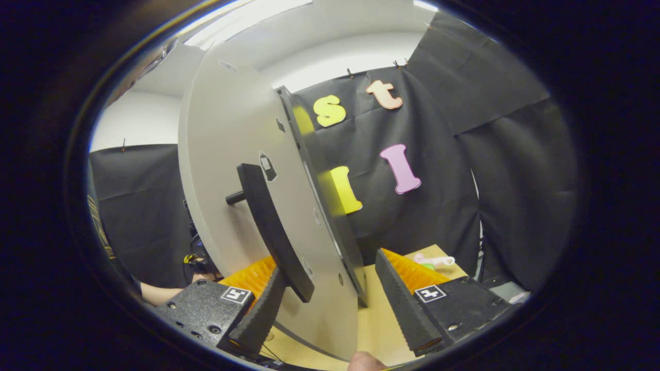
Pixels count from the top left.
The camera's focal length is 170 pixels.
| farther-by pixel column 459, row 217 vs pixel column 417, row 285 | 665 mm. |
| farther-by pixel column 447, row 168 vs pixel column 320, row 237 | 397 mm. |
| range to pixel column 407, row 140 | 816 mm. |
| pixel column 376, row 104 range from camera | 853 mm. |
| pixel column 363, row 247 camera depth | 901 mm. |
